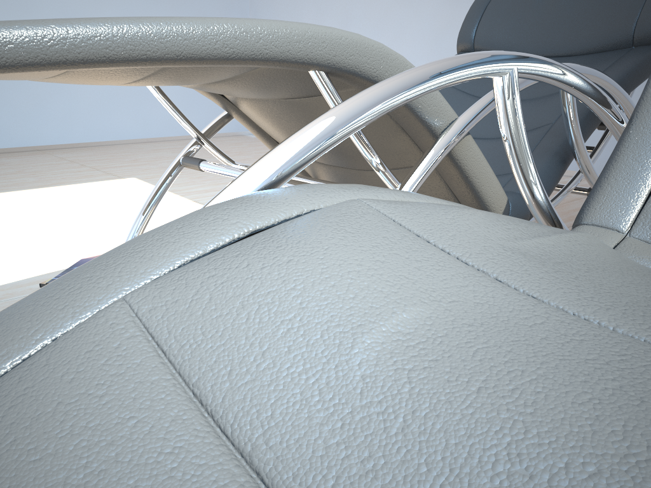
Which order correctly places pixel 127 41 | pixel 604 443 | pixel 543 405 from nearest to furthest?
pixel 604 443 → pixel 543 405 → pixel 127 41

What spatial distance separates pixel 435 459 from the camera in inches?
8.3

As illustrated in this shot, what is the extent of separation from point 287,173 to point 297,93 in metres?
0.59

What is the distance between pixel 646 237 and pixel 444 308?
25.6 inches

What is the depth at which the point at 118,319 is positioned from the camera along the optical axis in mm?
307

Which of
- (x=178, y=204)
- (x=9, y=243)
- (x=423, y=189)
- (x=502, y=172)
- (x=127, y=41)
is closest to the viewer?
(x=127, y=41)

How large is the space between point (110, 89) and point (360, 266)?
561cm

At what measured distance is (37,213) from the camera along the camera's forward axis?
273cm

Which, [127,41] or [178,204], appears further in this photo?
[178,204]

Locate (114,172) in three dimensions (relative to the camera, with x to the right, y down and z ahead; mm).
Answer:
(-1453, -493, 3888)

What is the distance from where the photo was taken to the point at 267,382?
0.85ft

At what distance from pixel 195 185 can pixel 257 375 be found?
3.28m

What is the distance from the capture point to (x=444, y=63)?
2.09 ft

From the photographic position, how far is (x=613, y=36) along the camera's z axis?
67.9 inches

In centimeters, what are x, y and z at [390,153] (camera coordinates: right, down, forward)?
(14, -19, 120)

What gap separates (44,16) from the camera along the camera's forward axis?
15.9 feet

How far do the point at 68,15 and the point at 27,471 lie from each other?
5.59 m

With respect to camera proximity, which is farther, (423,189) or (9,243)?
(9,243)

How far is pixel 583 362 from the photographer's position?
248mm

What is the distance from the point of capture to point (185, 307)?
31 cm

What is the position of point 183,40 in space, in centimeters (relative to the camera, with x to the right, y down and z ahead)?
(-18, -25, 70)

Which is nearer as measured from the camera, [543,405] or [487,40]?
[543,405]

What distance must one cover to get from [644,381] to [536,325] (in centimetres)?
6
